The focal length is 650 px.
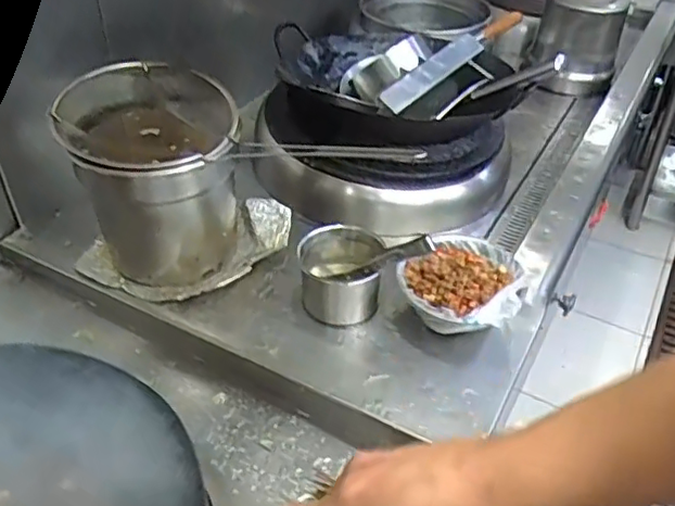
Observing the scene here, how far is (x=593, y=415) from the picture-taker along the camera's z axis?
0.381 m

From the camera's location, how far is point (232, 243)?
98.8 cm

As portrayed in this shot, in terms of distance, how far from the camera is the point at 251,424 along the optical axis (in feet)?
2.765

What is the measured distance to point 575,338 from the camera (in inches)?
77.67

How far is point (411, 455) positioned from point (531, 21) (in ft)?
5.077

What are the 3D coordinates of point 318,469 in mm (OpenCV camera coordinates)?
(-23, 263, 795)

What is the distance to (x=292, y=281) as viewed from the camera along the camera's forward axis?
0.973 metres

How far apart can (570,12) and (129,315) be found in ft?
4.118

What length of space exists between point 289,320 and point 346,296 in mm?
87

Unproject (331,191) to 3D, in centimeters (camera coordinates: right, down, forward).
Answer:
(-1.0, -10.7, 114.1)

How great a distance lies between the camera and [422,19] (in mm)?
1587

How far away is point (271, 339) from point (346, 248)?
167 mm

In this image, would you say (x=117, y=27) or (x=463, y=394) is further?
(x=117, y=27)

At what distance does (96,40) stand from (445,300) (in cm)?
74.0

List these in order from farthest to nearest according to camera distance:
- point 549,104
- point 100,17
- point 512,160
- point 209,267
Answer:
point 549,104
point 512,160
point 100,17
point 209,267

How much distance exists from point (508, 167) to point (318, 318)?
1.806 ft

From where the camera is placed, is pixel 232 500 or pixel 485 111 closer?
pixel 232 500

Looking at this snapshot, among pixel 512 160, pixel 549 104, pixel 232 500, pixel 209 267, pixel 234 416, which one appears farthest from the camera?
pixel 549 104

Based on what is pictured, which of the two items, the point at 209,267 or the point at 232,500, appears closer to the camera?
the point at 232,500

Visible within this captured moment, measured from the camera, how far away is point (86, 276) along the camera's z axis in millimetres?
968

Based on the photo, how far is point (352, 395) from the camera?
808mm

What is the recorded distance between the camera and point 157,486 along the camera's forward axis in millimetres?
552

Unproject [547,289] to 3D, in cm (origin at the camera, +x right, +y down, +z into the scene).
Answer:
(31.1, 5.4, 96.8)
